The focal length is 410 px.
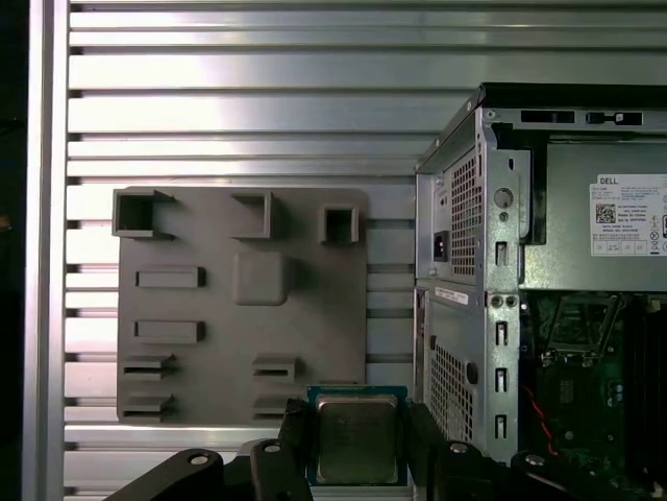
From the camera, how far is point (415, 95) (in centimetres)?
37.2

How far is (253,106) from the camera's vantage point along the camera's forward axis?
0.37m

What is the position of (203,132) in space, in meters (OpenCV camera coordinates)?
(-0.118, -0.112, 0.372)

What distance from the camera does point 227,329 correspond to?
0.36m

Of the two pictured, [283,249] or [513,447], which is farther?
[283,249]

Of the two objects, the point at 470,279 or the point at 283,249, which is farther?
the point at 283,249

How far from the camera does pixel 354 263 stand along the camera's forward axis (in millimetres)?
363

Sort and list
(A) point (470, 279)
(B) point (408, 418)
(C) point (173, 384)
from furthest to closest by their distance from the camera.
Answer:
(C) point (173, 384), (A) point (470, 279), (B) point (408, 418)

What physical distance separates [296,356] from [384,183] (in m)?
0.17

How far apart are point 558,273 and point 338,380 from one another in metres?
0.21

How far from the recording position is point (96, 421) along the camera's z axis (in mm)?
366

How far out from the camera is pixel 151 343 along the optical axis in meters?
0.36

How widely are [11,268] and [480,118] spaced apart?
1.45 m

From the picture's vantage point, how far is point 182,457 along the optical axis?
0.331ft

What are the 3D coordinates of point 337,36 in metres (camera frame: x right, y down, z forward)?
(0.003, -0.200, 0.374)

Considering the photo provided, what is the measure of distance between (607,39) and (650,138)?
23.3cm

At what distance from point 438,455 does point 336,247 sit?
0.865 feet

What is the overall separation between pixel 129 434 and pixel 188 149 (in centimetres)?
26.1

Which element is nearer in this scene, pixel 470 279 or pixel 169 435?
pixel 470 279

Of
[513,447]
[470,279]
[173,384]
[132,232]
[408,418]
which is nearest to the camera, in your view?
[408,418]

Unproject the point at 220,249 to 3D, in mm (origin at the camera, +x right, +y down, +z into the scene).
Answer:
(-100, -5, 362)

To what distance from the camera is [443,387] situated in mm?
264

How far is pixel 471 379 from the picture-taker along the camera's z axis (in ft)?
0.69
